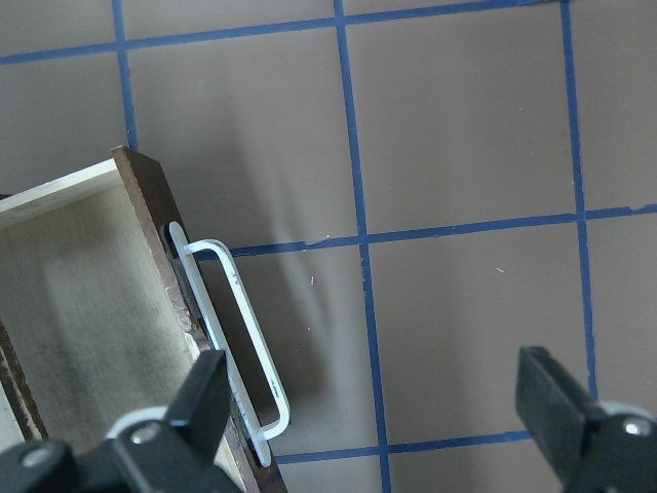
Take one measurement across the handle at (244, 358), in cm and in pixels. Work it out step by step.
Real size ≈ 17.2 cm
Endpoints: (199, 240), (275, 437)
Size in pixels = √((275 - 199)² + (437 - 240)²) = 211 px
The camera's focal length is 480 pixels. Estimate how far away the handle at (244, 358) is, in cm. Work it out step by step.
Distance from the camera = focal length × real size / size in pixels = 480 × 17.2 / 211 = 39.1 cm
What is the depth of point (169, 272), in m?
0.34
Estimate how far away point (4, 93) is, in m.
0.51
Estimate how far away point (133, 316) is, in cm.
42.1
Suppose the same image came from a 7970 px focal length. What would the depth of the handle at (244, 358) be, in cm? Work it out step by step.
Distance from the camera = focal length × real size / size in pixels = 7970 × 17.2 / 211 = 649.7 cm
